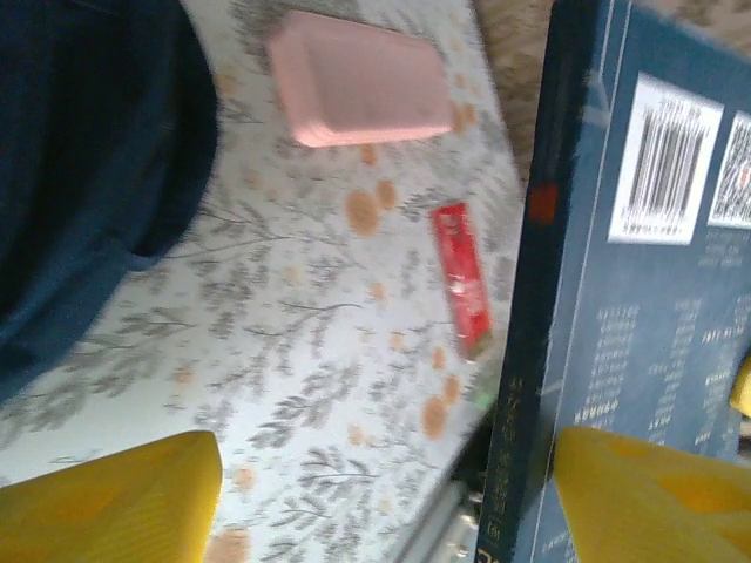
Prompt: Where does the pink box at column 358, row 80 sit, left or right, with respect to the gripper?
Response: left

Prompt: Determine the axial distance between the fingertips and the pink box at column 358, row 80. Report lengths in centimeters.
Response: about 31.0cm

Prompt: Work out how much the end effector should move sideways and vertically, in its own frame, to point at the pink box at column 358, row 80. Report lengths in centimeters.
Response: 1.9cm left / 5.9cm up

